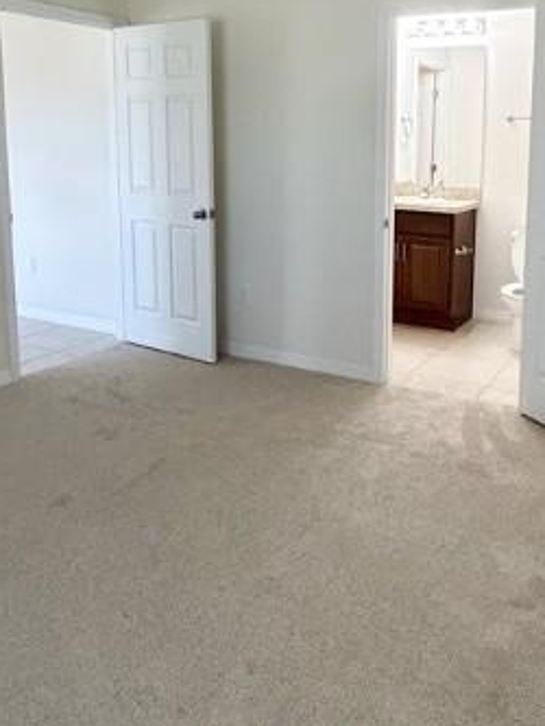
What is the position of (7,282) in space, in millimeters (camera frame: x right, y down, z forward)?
(-1469, -521, 4117)

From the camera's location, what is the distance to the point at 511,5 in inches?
119

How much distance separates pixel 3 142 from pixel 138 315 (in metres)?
1.42

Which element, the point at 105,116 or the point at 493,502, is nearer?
the point at 493,502

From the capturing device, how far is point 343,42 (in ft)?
11.7

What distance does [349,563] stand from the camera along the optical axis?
2497 mm

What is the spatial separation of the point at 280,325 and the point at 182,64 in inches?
68.3

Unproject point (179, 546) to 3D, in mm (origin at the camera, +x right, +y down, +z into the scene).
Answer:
(-298, 603, 2665)

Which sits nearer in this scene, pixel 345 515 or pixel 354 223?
pixel 345 515

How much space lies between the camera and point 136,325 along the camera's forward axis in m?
4.85

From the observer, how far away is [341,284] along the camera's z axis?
13.2 ft

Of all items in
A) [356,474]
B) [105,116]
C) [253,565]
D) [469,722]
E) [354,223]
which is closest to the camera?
[469,722]

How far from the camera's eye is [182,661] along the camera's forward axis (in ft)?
7.07

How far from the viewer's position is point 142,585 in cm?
248

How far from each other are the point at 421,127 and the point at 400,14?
1887mm

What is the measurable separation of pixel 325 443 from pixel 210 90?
2.17 metres

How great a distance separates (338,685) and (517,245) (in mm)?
3714

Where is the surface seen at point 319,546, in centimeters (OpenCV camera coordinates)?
(19, 61, 260)

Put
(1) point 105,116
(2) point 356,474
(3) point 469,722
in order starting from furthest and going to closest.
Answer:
1. (1) point 105,116
2. (2) point 356,474
3. (3) point 469,722

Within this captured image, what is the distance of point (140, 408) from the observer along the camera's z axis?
3852 millimetres

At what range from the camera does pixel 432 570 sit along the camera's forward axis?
7.97 ft

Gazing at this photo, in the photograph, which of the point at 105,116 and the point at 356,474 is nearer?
the point at 356,474

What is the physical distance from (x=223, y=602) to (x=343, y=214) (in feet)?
7.50
